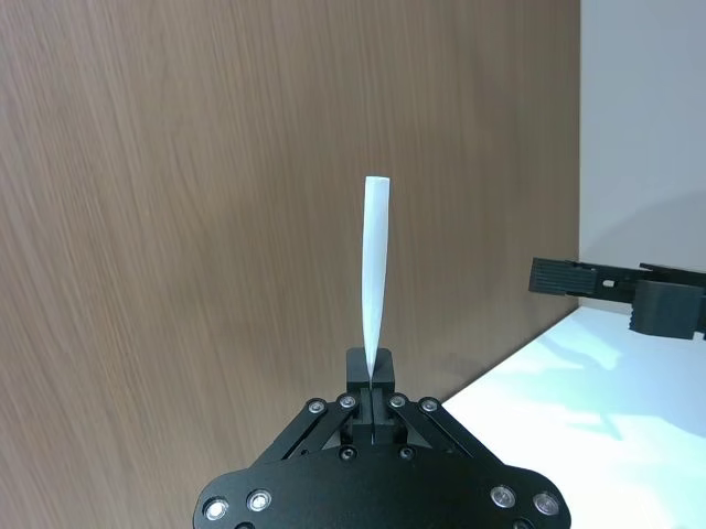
Input: What's the additional depth of the spot at 655,146 compared with the spot at 312,79? Reply in plain English.
Output: Relative to the spot at 312,79, the spot at 655,146 is further back by 243 mm.
Input: what depth is the spot at 530,100 at
Reply in plain English.
Output: The camera is separated from the spot at 530,100 by 615 mm.
Input: What's the straight distance from the spot at 298,368 over to the spot at 635,479? Reply in plain English.
Output: From the spot at 298,368 to the spot at 635,479 it is 359 mm.
Input: Estimate, in the real 3D scene, the distance from the spot at 530,100 to the spot at 312,487. Reply in plain English.
Output: The distance from the spot at 530,100 to the spot at 312,487 is 635 mm.
Input: Could you estimate how far the spot at 635,479 is from the camera? Reply in plain English.
Output: In camera coordinates, the spot at 635,479 has a depth of 434 mm.
